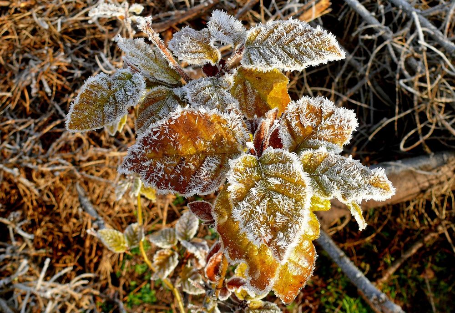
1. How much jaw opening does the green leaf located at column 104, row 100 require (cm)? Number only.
2.5
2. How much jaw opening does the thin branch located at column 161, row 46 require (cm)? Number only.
0.4
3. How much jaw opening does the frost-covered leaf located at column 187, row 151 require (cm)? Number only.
3.9
